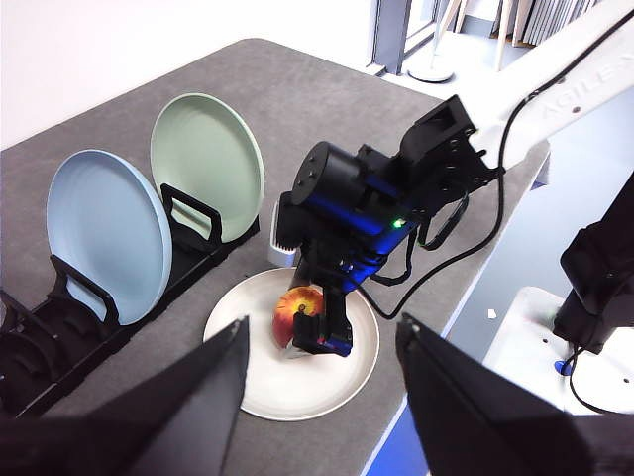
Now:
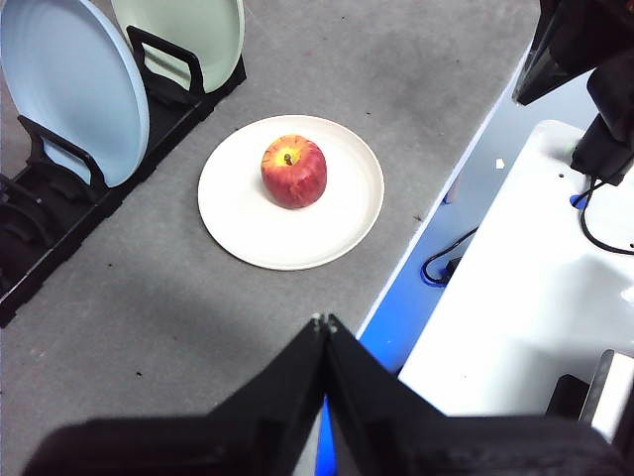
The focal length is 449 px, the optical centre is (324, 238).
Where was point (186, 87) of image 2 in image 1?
[206, 237]
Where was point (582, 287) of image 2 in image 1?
hidden
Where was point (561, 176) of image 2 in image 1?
[545, 341]
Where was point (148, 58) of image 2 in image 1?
[175, 210]
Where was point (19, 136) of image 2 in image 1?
[44, 270]
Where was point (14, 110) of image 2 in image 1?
[47, 249]
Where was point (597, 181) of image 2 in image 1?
[578, 348]
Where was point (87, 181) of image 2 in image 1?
[101, 318]
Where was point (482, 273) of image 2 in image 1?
hidden
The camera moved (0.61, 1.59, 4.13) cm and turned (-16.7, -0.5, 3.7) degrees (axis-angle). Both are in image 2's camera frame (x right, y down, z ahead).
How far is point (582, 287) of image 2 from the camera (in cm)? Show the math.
In image 1: hidden, so can't triangulate
Depth by eye ≈ 45.5 cm
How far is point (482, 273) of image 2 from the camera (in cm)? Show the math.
In image 1: hidden, so can't triangulate
Depth by eye ≈ 46.4 cm
